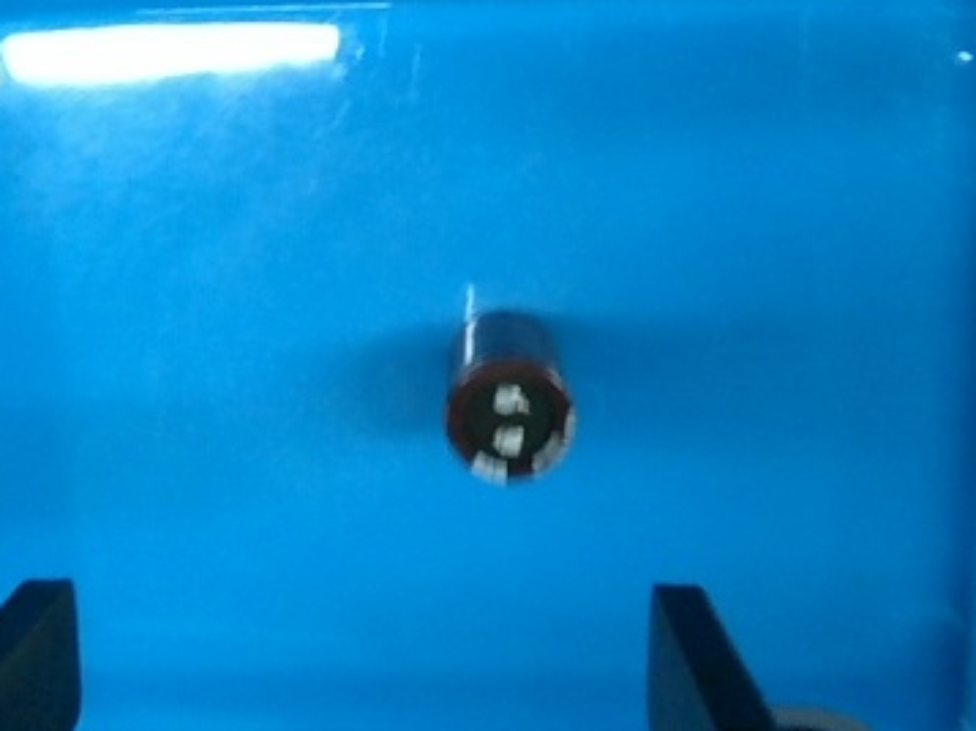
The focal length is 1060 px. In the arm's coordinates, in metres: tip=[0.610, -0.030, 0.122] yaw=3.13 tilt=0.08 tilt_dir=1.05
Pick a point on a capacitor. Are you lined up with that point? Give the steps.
Capacitor: pixel (511, 424)
Where the gripper would land: (407, 415)
Gap right in the picture ≈ 0.026 m
Gap up in the picture ≈ 0.017 m
Picture right, in the arm's axes = (cos(yaw), sin(yaw)) = (cos(3.13), sin(3.13)) = (-1.000, 0.012)
Picture up, in the arm's axes = (-sin(yaw), cos(yaw)) = (-0.012, -1.000)
Move = gap right × picture right + gap up × picture up = 0.026 × (-1.000, 0.012) + 0.017 × (-0.012, -1.000) = (-0.026, -0.017) m
Target = tip + move = (0.610, -0.030) + (-0.026, -0.017) = (0.584, -0.047) m
Length of the move = √((-0.026)² + (-0.017)²) = 0.031 m
Lined up (within 0.02 m)? 0.031 ≥ 0.02, so no
